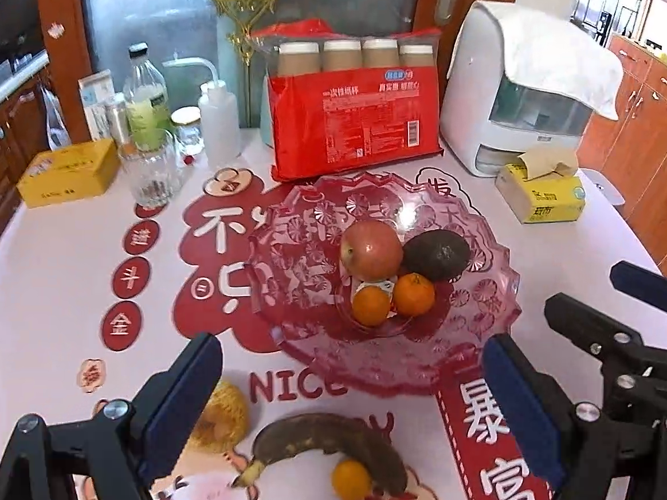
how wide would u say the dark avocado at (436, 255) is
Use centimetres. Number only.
7.4
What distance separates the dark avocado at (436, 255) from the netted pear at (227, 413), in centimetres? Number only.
25.1
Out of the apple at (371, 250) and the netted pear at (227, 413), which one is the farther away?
apple
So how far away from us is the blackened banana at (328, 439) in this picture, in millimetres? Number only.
254
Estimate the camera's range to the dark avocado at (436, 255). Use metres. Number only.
0.359
